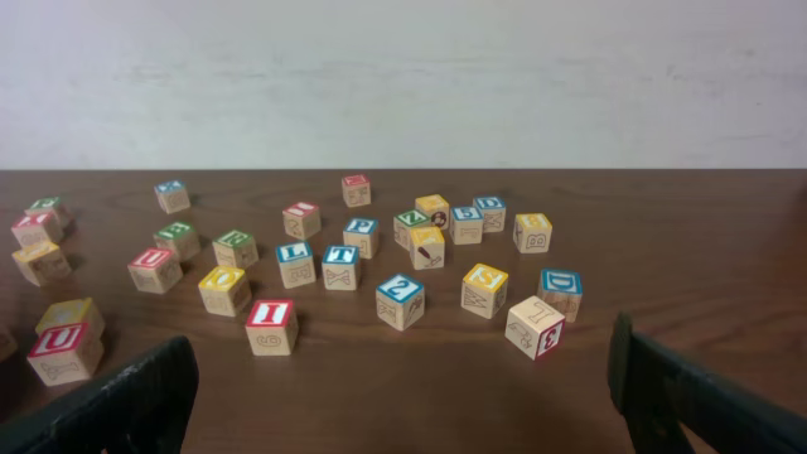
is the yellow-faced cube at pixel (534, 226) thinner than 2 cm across Nope.
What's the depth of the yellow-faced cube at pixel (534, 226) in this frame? 42.0 cm.
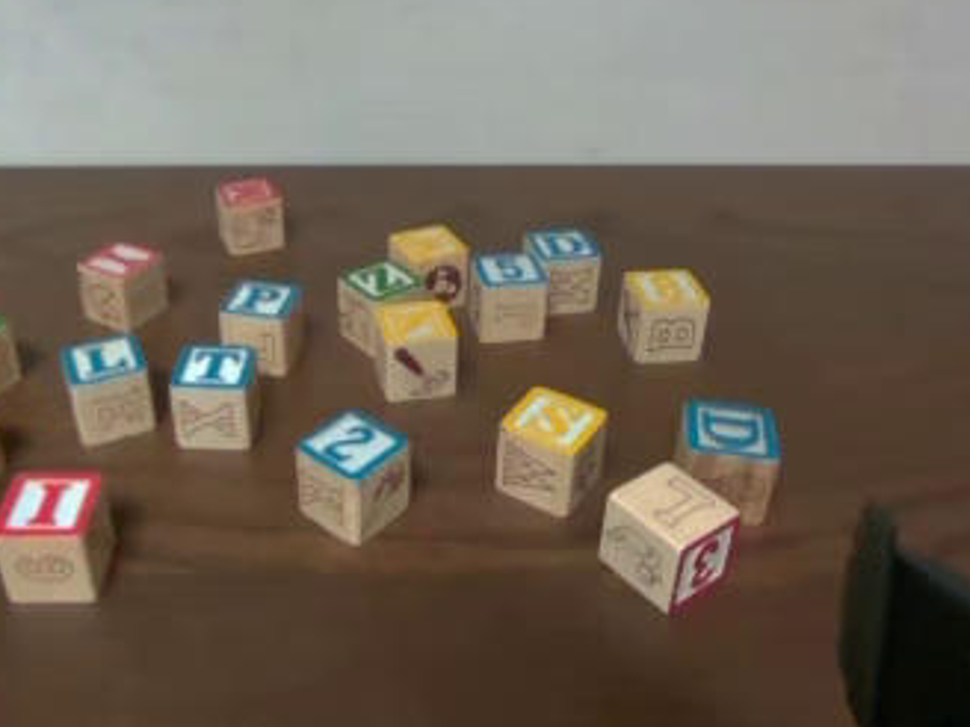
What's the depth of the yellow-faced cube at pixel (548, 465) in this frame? 34.0 cm.
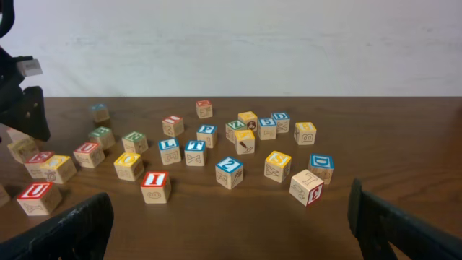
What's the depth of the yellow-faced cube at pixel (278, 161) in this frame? 34.3 cm.
